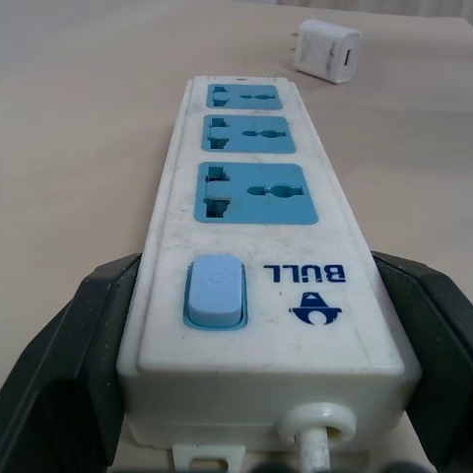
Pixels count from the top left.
check: width of the white charger < 7 centimeters?
Yes.
Depth estimate for the white charger, please.
About 27.4 centimeters.
